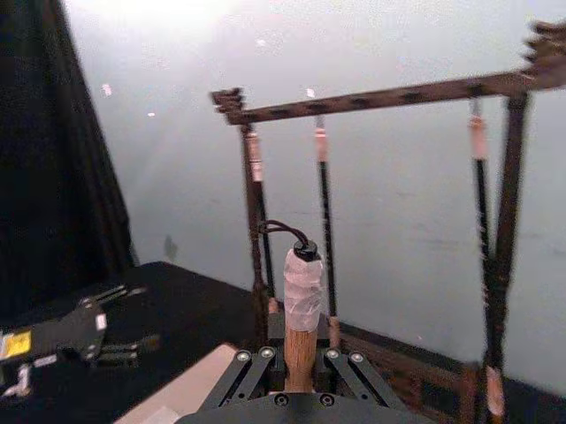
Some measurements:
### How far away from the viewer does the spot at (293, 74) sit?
49.9 centimetres.

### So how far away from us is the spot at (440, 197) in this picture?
41.4 centimetres.

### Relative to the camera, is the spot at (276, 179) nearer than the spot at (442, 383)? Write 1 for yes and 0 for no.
0

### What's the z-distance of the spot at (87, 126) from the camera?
91.7 centimetres.

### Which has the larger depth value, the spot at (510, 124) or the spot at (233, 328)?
The spot at (233, 328).

